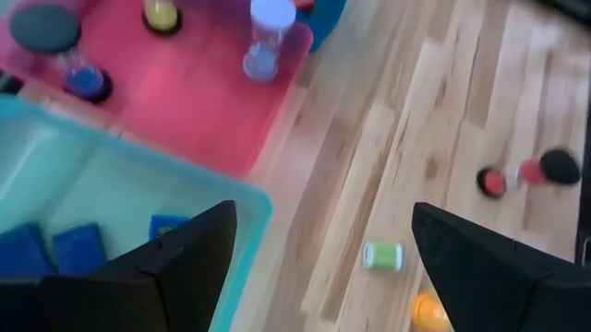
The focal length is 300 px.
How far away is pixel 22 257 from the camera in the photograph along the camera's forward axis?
260mm

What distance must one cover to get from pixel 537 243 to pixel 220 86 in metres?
0.48

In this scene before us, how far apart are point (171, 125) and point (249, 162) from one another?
0.10m

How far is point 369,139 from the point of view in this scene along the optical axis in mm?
394

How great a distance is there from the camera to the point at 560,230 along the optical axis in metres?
0.43

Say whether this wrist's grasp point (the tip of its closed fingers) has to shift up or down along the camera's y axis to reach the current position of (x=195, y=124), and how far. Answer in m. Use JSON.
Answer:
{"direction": "up", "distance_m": 0.069}

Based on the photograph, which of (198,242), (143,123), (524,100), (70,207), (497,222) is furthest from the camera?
(524,100)

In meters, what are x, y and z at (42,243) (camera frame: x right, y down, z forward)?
(-0.236, 0.069, 0.272)

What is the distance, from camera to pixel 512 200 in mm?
425

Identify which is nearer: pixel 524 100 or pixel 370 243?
pixel 370 243

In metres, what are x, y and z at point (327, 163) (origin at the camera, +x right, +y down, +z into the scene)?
(0.037, -0.006, 0.372)

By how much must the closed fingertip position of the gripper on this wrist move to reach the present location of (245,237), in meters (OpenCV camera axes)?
(-0.068, 0.056, 0.218)

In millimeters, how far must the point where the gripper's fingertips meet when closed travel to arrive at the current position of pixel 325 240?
249

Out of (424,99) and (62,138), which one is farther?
(424,99)

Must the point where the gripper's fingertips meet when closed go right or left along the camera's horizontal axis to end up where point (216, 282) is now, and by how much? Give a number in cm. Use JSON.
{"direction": "left", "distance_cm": 3.4}

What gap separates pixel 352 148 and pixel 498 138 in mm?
240

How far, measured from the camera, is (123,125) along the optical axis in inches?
12.76

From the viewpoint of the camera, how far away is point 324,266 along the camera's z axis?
34.1 cm

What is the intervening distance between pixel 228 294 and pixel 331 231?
5.22 inches

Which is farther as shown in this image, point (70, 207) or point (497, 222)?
point (497, 222)

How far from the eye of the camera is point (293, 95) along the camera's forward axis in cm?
38.3

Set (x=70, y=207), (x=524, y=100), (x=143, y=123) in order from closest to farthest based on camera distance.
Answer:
(x=70, y=207) < (x=143, y=123) < (x=524, y=100)

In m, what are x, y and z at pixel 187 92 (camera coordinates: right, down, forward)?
(-0.129, -0.089, 0.350)

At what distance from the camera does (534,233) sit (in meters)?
0.42

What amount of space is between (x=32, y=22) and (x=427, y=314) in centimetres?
46.0

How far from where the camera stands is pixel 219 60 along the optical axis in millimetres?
369

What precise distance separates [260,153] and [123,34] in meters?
0.21
